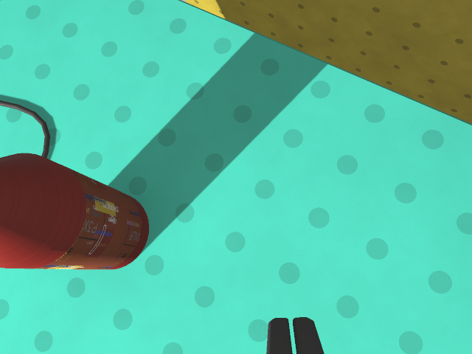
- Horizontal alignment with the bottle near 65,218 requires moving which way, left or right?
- Left
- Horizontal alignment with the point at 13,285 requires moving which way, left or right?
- Left
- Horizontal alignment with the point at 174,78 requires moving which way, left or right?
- Left
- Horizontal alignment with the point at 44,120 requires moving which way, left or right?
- Left
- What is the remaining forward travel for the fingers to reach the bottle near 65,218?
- 7.4 cm
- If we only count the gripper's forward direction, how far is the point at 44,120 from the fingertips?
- 21.8 cm
